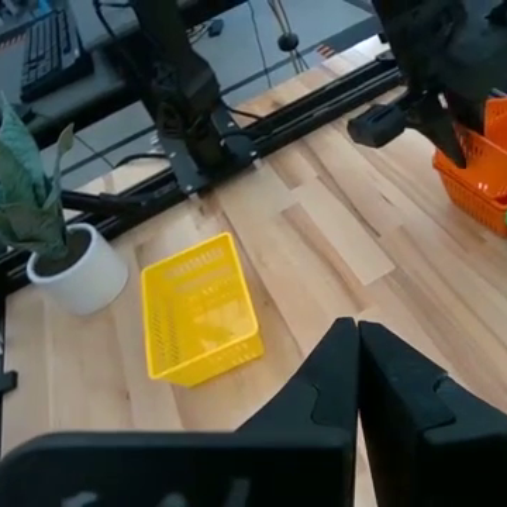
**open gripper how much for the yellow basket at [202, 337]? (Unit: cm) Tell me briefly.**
roughly 11.9 cm

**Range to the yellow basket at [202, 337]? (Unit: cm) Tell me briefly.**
The depth is 51.3 cm.

